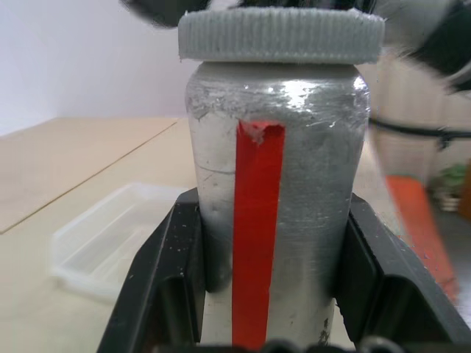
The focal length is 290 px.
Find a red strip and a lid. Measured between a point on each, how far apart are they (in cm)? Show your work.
Red strip: pixel (247, 316), depth ≈ 7.3 cm
Lid: pixel (255, 34), depth ≈ 5.6 cm
Offset in the image plane ≈ 6.3 cm
Depth offset = 7.3 - 5.6 = 1.7 cm
Straight-line distance = √(offset in the image plane² + depth offset²) = √(6.3² + 1.7²) = 6.5 cm
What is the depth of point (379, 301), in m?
0.061
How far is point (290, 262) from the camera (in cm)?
6.8
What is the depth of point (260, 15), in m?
0.055
